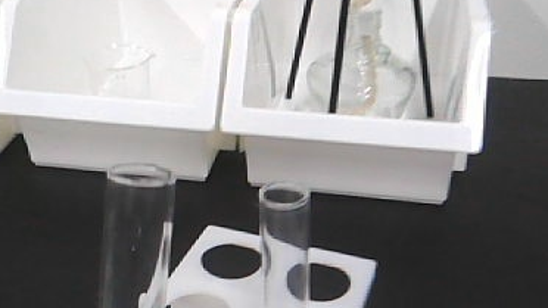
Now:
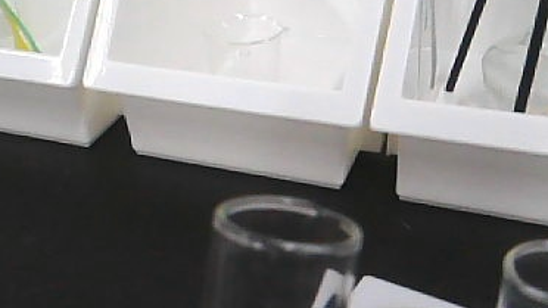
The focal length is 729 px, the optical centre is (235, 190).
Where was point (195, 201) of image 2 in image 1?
[88, 199]
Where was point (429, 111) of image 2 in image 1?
[263, 115]
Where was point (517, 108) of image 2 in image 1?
[331, 110]
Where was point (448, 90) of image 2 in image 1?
[287, 97]
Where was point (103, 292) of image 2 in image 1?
[19, 275]
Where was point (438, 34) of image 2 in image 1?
[275, 54]
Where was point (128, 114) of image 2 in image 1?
[25, 132]
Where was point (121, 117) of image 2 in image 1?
[19, 135]
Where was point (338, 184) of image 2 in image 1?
[203, 178]
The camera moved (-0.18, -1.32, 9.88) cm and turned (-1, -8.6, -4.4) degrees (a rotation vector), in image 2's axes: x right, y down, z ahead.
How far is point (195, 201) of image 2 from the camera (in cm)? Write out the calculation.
Match in image 1: (88, 199)
Lens distortion: small
Without the rotation = (88, 199) rotated by (1, 8.6, 4.4) degrees = (199, 179)
Disparity in y = 179 - 201 = -22 px
Pixels from centre = 179 - 190 = -11 px
Depth = (focal length · move down - pixels from centre · move ahead) / disparity = (729 · (-1.32) - (-11) · 9.88) / (-22) = (-962.28 - (-108.68)) / (-22) = -853.6 / (-22) = 38.8 cm
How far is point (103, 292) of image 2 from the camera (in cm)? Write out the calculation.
Match in image 1: (19, 275)
Lens distortion: small
Without the rotation = (19, 275) rotated by (1, 8.6, 4.4) degrees = (129, 247)
Disparity in y = 247 - 292 = -45 px
Pixels from centre = 247 - 190 = 57 px
Depth = (focal length · move down - pixels from centre · move ahead) / disparity = (729 · (-1.32) - 57 · 9.88) / (-45) = (-962.28 - 563.16) / (-45) = -1525.44 / (-45) = 33.9 cm
